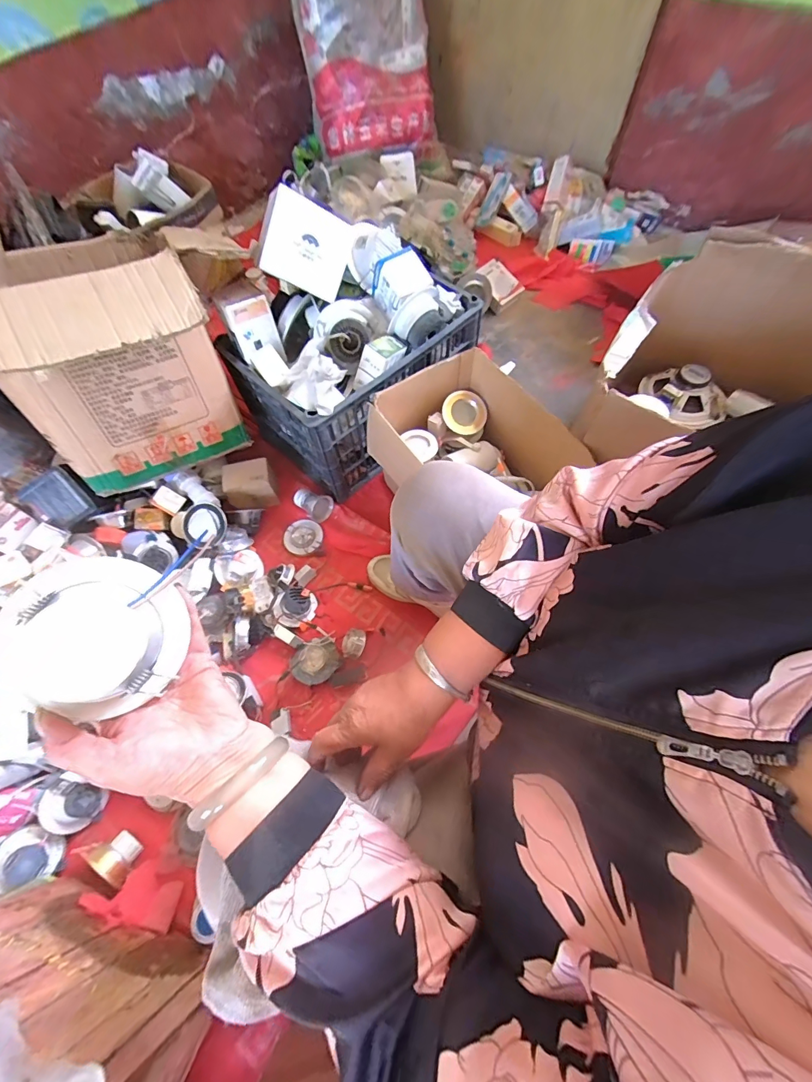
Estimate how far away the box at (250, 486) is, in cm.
96.6
